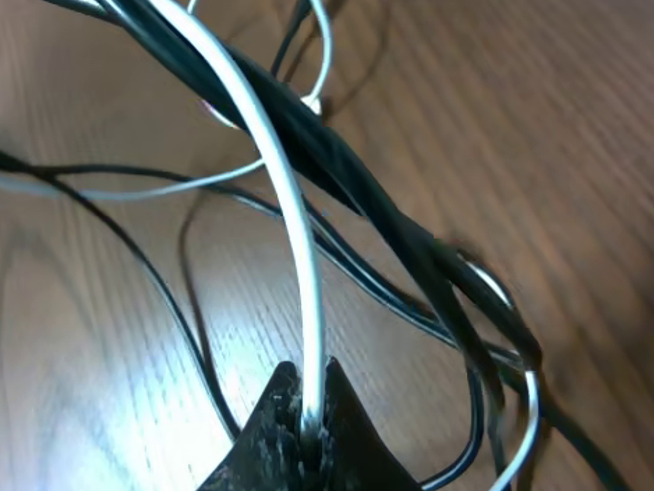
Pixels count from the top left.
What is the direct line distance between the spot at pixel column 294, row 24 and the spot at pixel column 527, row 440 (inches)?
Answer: 9.6 in.
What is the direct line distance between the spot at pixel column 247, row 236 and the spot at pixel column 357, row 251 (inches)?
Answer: 2.4 in.
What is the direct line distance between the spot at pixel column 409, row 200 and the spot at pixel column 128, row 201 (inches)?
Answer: 6.6 in.
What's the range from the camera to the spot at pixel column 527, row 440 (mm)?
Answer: 189 mm.
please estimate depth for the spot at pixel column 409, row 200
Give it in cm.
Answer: 22.5 cm.
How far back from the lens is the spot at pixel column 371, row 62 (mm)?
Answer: 248 mm.
